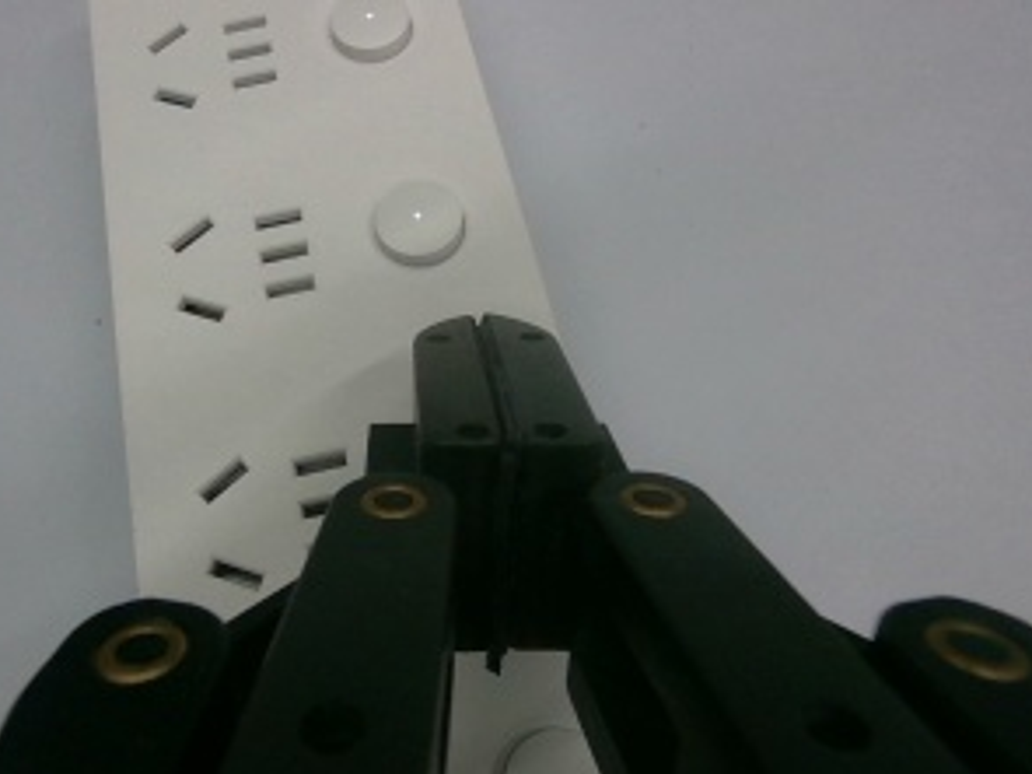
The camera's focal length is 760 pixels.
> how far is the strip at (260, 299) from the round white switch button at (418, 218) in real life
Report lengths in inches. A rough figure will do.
~1 inch.
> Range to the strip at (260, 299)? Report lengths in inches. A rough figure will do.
~5 inches.
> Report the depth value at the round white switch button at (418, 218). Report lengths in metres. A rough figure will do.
~0.12 metres.
